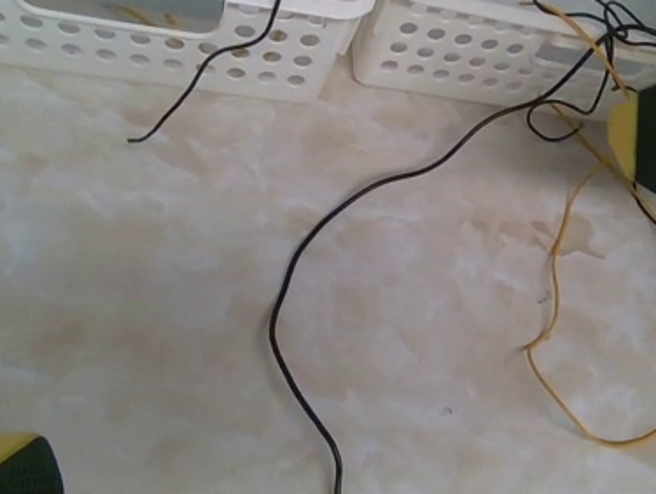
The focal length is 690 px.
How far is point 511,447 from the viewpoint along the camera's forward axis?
30.7 centimetres

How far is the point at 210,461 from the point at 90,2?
0.187 metres

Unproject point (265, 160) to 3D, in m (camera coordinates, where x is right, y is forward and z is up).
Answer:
(-0.030, 0.343, 0.043)

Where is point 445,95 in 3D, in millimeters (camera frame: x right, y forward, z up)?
(67, 388, 87)

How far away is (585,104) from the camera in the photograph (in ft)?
1.291

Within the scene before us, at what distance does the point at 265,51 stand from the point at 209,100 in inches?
1.90

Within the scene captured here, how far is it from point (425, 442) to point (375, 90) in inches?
7.54

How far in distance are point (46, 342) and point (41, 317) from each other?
0.011 meters

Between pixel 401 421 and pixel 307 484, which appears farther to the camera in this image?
pixel 401 421

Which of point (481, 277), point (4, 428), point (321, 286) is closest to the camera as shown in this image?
point (4, 428)

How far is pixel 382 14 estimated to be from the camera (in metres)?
0.323

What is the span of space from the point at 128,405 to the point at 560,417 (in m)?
0.192

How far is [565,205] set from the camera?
37.8cm

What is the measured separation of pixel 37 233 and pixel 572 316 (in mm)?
255

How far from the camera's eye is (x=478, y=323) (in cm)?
33.1

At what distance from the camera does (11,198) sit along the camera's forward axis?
0.999ft

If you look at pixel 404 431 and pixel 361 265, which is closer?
pixel 404 431

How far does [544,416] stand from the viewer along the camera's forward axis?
1.042ft

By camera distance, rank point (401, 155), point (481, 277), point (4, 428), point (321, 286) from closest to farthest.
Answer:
1. point (4, 428)
2. point (321, 286)
3. point (481, 277)
4. point (401, 155)

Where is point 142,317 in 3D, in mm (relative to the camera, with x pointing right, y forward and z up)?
(-76, 295, -29)

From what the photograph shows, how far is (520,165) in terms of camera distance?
383 mm

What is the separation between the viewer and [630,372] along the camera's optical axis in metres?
0.339

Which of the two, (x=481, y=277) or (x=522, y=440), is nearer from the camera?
(x=522, y=440)
